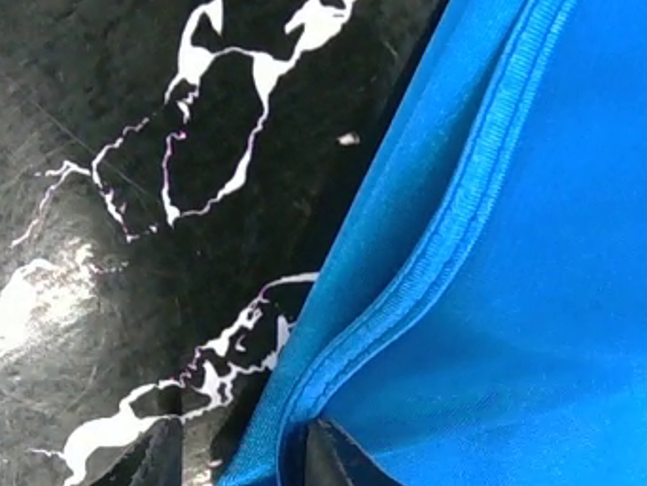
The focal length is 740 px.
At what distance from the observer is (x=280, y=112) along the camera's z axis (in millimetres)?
130

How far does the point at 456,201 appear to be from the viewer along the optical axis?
132mm

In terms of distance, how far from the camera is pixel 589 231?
142mm

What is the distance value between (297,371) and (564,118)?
65mm

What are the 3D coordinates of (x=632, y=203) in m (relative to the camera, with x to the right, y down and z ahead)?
(0.055, -0.007, 0.141)

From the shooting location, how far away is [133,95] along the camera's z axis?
0.410ft

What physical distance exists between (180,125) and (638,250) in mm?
87

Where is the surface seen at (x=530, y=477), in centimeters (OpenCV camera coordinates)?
(4.5, 5.1, 16.0)

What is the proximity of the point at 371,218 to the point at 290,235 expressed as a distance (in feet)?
0.049

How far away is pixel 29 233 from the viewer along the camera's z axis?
0.424ft

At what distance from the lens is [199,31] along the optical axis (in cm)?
12.4

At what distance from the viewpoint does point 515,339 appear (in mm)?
147

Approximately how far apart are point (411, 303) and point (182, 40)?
0.196 ft

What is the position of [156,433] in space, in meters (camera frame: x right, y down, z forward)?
(-0.030, 0.034, 0.127)

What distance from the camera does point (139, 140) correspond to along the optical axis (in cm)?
12.8

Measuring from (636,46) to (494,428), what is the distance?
0.076 m

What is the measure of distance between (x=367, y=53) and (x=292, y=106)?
0.59 inches

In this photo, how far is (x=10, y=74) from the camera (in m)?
0.121
